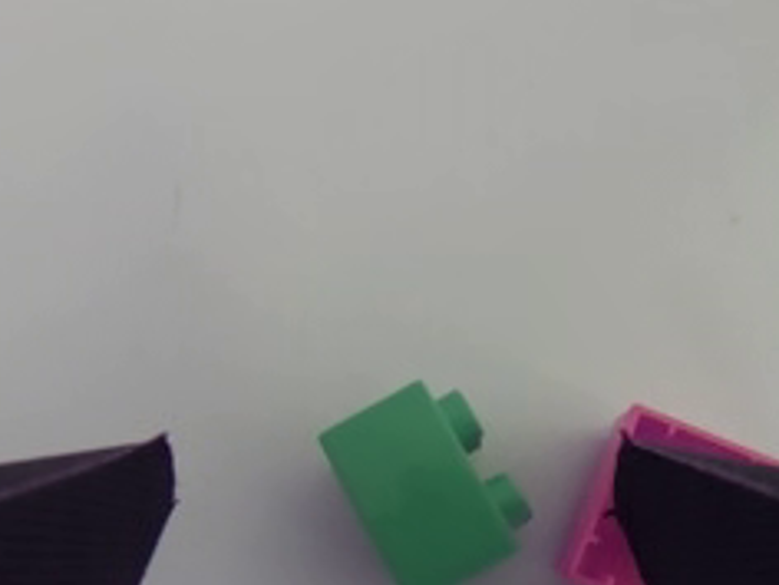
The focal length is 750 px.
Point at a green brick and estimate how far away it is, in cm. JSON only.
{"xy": [424, 494], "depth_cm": 11.6}
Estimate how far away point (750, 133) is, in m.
0.159
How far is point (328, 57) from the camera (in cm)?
17.7
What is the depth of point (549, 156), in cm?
16.2
